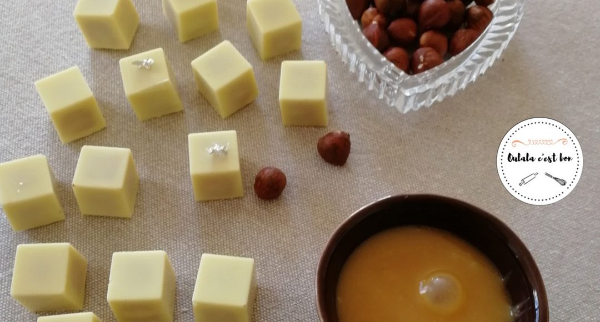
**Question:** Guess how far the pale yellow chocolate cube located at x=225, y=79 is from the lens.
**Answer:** about 360mm

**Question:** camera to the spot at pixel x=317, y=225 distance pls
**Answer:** about 347mm

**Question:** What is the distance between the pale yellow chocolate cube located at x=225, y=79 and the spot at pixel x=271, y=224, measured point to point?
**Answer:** about 60mm

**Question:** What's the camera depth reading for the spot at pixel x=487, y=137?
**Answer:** about 363mm

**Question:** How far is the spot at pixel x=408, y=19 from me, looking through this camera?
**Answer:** about 372mm

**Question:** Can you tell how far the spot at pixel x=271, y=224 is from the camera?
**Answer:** about 347mm

